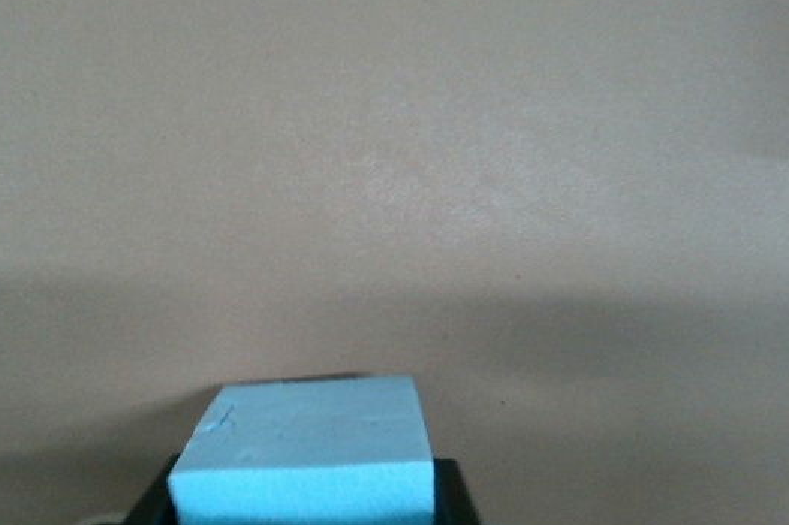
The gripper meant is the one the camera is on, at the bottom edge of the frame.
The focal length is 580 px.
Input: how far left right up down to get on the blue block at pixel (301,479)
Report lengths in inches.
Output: The in-plane displacement between the gripper axis and the blue block at pixel (301,479) amounts to 0.0 inches left and 1.0 inches up.
